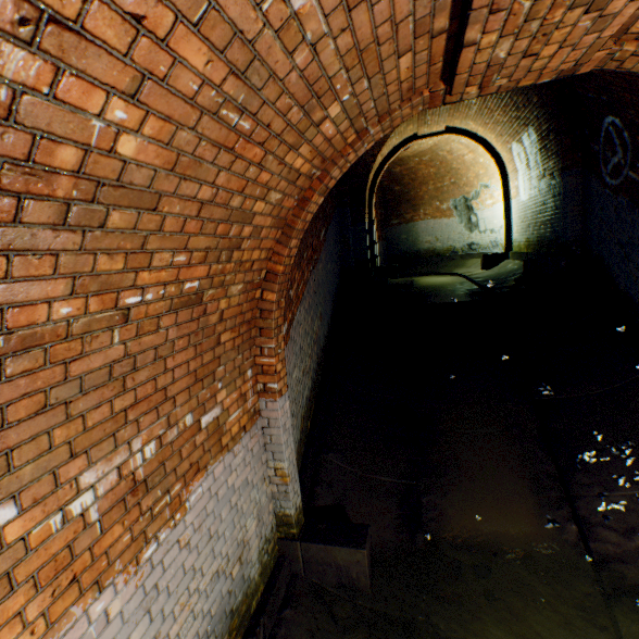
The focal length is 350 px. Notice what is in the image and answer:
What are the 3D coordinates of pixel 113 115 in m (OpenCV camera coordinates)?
(-0.64, -0.63, 1.09)

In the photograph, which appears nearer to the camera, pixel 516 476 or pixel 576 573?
pixel 576 573

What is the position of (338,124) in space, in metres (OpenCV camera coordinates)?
(0.12, -1.28, 2.32)

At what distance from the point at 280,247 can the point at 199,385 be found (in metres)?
1.35

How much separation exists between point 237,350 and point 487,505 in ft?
11.9

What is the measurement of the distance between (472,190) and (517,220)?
3.81 metres

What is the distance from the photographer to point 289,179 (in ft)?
8.08

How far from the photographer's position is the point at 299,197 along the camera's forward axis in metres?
2.85

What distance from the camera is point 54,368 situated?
4.46 feet

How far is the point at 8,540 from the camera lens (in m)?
1.26

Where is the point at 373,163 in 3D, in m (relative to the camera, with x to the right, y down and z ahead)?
(1.72, -5.00, 11.37)

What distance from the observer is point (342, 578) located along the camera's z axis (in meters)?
3.51

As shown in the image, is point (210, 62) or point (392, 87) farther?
point (392, 87)

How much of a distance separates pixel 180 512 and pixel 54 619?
831 millimetres

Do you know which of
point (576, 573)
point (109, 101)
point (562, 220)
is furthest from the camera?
point (562, 220)

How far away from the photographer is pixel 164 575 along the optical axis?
6.76 feet

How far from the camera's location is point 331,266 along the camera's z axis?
6.90m

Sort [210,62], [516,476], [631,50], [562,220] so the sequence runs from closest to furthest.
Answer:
[210,62] < [631,50] < [516,476] < [562,220]

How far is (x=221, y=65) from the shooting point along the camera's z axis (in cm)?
127

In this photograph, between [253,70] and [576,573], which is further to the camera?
[576,573]

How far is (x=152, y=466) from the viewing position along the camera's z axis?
6.56ft

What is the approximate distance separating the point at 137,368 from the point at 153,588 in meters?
1.32

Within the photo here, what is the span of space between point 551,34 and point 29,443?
3109 millimetres
